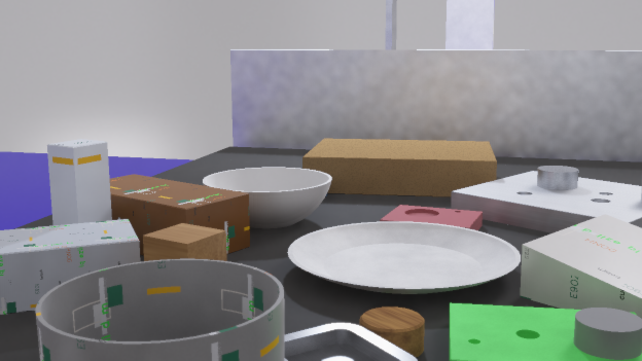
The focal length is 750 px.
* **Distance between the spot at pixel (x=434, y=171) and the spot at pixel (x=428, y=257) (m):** 0.261
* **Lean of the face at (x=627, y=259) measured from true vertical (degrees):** 78
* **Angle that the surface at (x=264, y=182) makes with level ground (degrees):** 63
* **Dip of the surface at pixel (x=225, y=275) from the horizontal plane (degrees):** 90
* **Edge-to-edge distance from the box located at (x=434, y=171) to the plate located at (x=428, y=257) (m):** 0.190
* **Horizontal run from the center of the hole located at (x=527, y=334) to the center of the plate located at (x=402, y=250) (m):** 0.178
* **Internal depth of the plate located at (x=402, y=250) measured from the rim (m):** 0.013
